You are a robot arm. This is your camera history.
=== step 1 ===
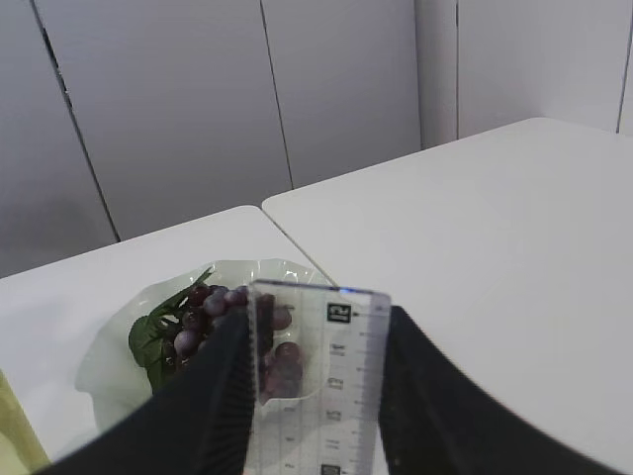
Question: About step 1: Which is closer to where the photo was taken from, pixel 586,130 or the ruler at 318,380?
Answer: The ruler at 318,380.

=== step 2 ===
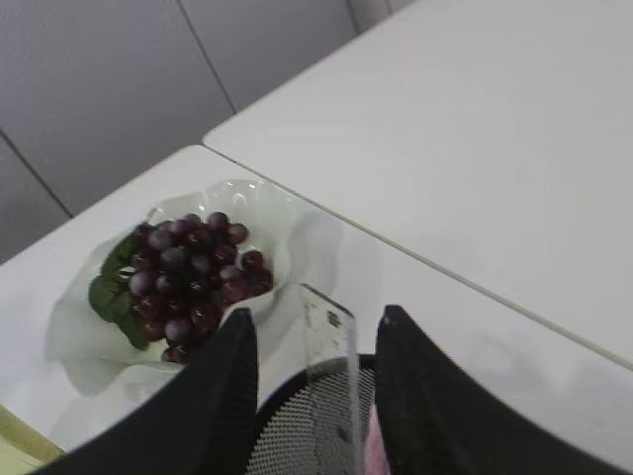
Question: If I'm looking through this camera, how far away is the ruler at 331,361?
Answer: Approx. 6.5 in.

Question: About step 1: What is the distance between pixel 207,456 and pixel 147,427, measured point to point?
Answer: Approx. 0.4 in.

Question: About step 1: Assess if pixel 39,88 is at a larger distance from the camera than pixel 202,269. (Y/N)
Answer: Y.

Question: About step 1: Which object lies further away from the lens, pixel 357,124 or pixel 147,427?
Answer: Pixel 357,124.

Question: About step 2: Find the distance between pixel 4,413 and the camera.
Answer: Approx. 12.0 in.

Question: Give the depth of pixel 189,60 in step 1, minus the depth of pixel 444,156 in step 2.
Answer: 21.6 in.

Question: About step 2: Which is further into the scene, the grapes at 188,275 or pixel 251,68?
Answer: Pixel 251,68.

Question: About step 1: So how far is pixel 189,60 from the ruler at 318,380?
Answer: Approx. 39.6 in.

